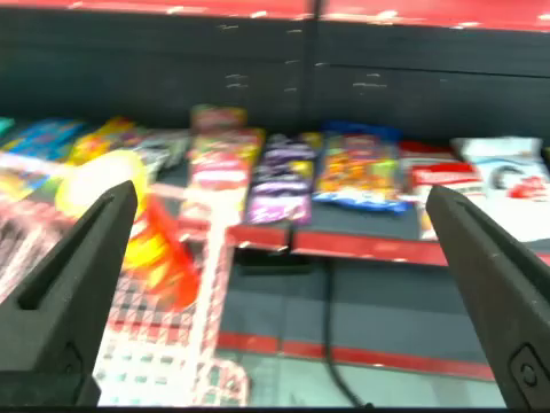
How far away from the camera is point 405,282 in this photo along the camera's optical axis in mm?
1048

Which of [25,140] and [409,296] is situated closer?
[25,140]

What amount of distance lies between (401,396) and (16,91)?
1.196 m

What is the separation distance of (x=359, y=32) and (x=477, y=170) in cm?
34.3

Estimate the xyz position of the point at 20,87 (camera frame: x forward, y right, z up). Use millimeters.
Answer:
(848, -604, 281)

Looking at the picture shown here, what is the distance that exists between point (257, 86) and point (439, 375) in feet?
2.756

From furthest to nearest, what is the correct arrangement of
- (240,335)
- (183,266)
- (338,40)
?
(240,335)
(338,40)
(183,266)

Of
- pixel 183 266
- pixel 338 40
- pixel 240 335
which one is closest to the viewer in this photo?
pixel 183 266

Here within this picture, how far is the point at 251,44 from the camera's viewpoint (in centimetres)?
73.4

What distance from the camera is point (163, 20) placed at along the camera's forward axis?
69.9 cm

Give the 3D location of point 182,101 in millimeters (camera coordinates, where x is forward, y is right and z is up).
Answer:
(843, -212, 240)

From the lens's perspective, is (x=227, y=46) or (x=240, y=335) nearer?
(x=227, y=46)

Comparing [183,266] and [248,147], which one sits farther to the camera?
[248,147]

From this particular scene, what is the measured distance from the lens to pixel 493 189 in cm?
70.3

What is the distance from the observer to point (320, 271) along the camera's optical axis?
1.054 meters

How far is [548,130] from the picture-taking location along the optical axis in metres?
0.818

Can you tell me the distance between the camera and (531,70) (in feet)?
2.387

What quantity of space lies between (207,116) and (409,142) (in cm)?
46.0

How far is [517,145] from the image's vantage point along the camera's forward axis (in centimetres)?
76.7

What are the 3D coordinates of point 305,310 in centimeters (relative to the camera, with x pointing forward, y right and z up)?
(98.7, 8.0, -27.6)

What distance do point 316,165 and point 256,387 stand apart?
59.6cm

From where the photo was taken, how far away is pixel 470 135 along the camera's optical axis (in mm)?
845

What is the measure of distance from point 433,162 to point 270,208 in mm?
350
